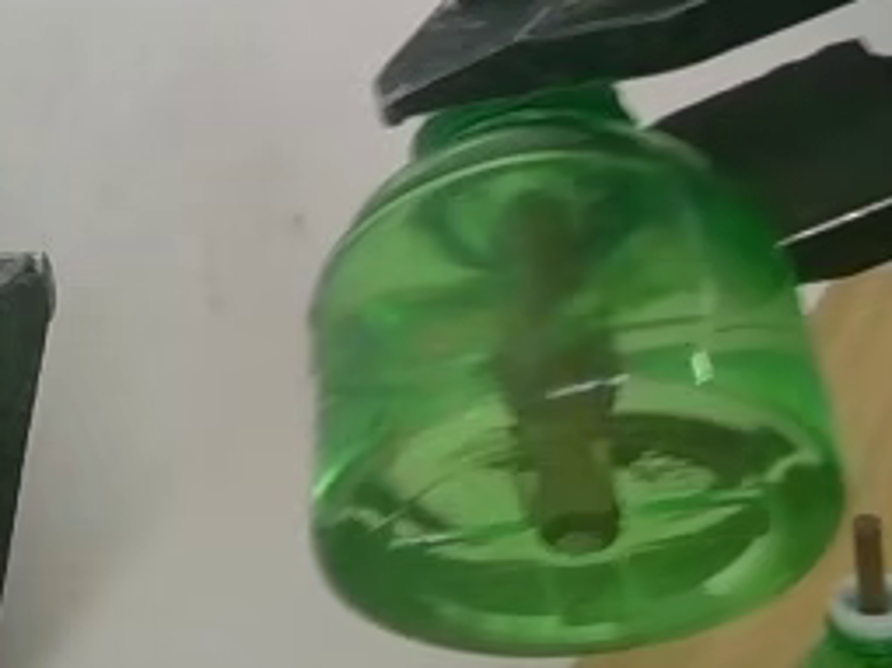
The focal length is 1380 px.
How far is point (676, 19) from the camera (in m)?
0.11
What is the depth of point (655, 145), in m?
0.12
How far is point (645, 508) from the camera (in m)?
0.11
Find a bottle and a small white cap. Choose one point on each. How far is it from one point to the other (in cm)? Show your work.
Bottle: at (571, 396), depth ≈ 10.2 cm
Small white cap: at (869, 624), depth ≈ 32.0 cm
Gap across the image ≈ 12.7 cm
Depth gap = 32.0 - 10.2 = 21.8 cm
Distance = sqrt(gap across the image^2 + depth gap^2) = sqrt(12.7^2 + 21.8^2) = 25.2 cm
